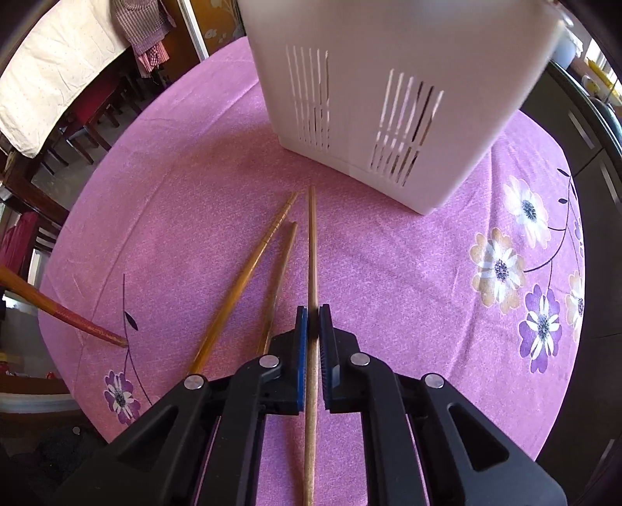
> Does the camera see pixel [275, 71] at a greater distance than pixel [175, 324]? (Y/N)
N
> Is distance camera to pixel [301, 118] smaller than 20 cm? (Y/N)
Y
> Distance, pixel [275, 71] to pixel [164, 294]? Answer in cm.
16.1 cm
